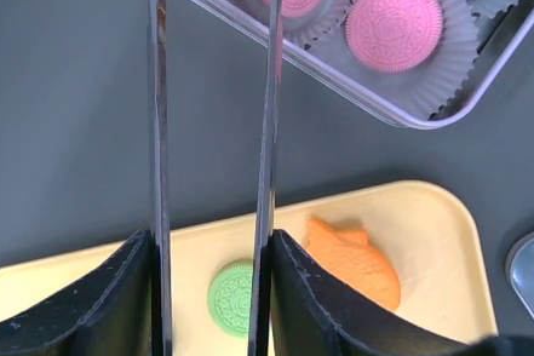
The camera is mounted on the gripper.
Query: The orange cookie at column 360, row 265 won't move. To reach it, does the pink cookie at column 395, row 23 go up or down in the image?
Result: Down.
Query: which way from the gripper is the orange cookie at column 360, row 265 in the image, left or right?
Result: Right.
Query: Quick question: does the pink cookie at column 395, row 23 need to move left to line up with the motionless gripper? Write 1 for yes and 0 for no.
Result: 1
